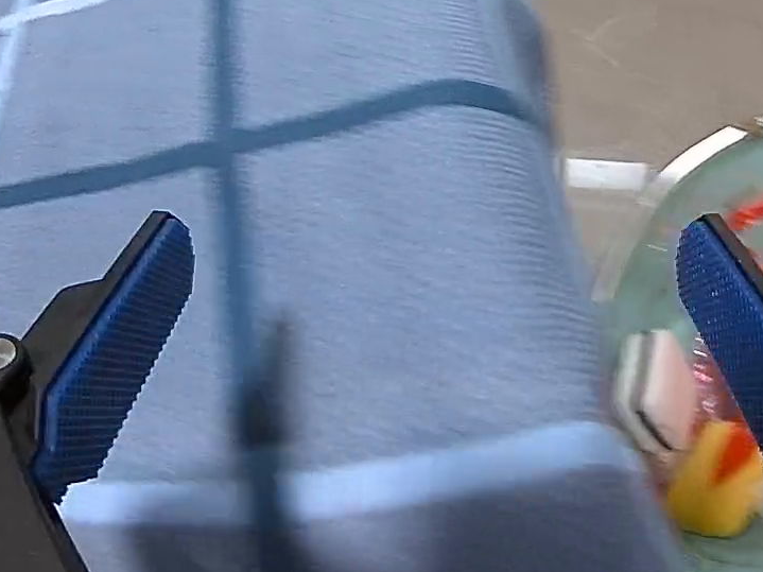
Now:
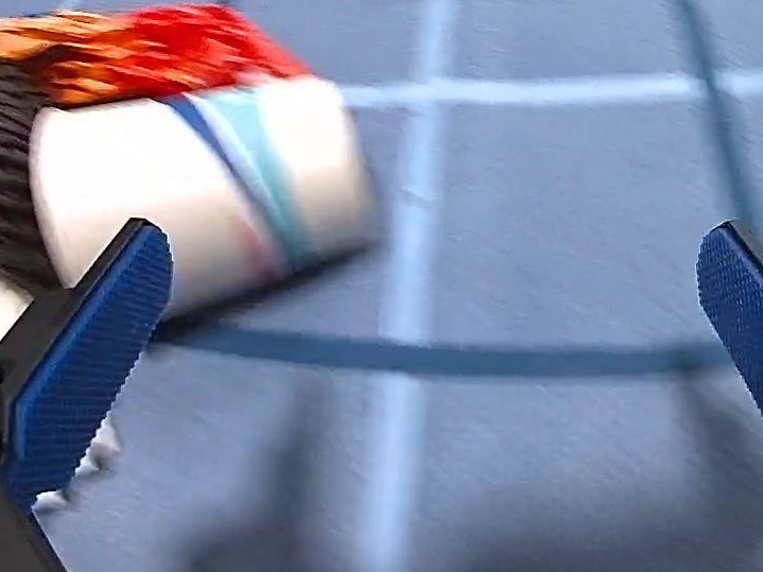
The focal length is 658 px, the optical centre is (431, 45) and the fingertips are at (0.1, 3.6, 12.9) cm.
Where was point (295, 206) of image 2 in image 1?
out of view
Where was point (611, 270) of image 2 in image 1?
[110, 109]
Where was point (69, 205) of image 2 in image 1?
out of view
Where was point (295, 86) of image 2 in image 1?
out of view
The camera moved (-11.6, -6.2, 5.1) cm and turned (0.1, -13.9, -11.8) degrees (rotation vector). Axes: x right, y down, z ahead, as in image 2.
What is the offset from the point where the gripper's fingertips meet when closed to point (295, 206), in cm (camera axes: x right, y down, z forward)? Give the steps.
Same point in image 1: out of view, so can't triangulate
Depth by eye ≈ 18.0 cm
Right of the camera ≈ -3.8 cm
Down from the camera ≈ 4.6 cm
Offset = (right, down, depth) − fingertips = (-3.8, 4.6, 18.0) − (0.1, 3.6, 12.9) = (-3.9, 1.0, 5.1) cm
Between the fingers? no
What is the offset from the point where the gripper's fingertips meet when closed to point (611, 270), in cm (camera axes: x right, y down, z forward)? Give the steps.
Same point in image 1: (110, 109)
Lens distortion: too large to triangulate
Depth by eye ≈ 18.1 cm
Right of the camera ≈ 5.3 cm
Down from the camera ≈ 6.6 cm
Offset = (right, down, depth) − fingertips = (5.3, 6.6, 18.1) − (0.1, 3.6, 12.9) = (5.2, 3.0, 5.2) cm
Between the fingers? no
